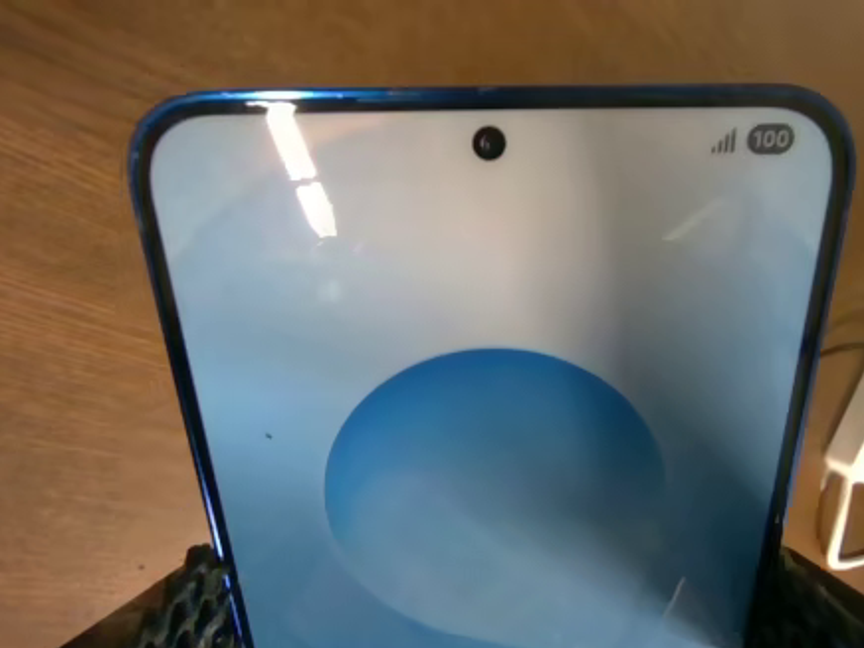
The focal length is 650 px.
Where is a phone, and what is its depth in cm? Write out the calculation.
Position in the image: (492, 280)
Endpoints: (181, 400), (805, 400)
Apparent size = 805 − 181 = 624 px
Actual size ≈ 7.7 cm
Distance = focal length × actual size ÷ apparent size = 650 × 7.7 ÷ 624 = 8.0 cm
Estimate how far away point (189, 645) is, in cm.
7.7
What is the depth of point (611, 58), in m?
0.327
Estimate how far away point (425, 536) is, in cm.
8.7
